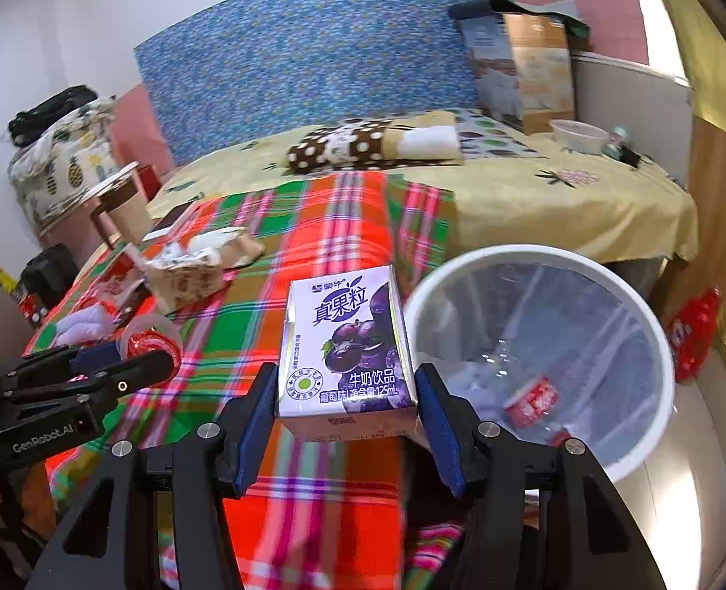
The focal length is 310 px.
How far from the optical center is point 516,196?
54.0 centimetres

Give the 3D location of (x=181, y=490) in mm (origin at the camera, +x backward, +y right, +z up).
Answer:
(-50, -40, -44)

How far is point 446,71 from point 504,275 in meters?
1.330

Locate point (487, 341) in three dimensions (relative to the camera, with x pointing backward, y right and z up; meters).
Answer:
(-0.338, 0.147, -0.054)

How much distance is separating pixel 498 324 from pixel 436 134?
557 millimetres

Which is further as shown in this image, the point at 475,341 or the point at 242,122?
the point at 242,122

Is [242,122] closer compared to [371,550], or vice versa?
[371,550]

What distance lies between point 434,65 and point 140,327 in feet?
4.936

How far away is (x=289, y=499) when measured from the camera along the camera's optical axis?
0.138 metres

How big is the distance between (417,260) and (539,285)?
213 mm

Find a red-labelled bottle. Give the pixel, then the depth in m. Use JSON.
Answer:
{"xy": [533, 402], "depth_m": 0.259}

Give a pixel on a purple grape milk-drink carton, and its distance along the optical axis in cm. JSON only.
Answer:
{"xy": [344, 358], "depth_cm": 11.3}

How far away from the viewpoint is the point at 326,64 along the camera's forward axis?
1092 millimetres

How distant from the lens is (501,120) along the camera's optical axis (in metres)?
1.052

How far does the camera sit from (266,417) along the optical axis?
0.094m

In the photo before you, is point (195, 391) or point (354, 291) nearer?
point (354, 291)

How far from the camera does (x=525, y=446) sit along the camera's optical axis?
0.071 m

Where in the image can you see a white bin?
(660, 343)

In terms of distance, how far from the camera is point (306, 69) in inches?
43.50

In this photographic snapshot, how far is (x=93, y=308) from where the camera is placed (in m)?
0.250
